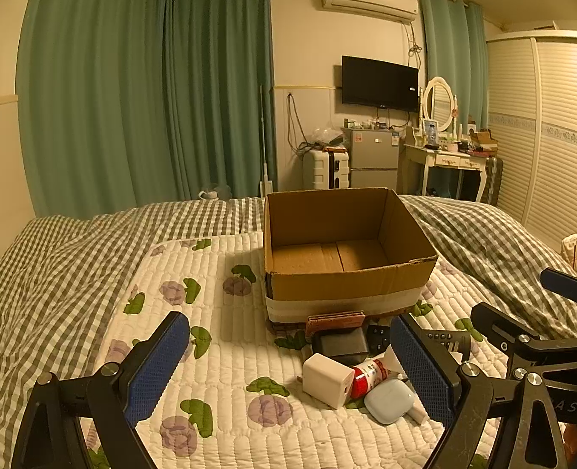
Please tell me whether the surface at (343, 273) or the surface at (183, 196) is farther from the camera. Use a full sentence.

Seen from the camera, of the surface at (343, 273) and the surface at (183, 196) the further one is the surface at (183, 196).

depth of the surface at (199, 144)
(in cm) Use a full sentence.

The estimated depth of the surface at (199, 144) from the camera is 213.1 centimeters.

Is the surface at (341, 276) less than 60 centimeters from the camera?

yes

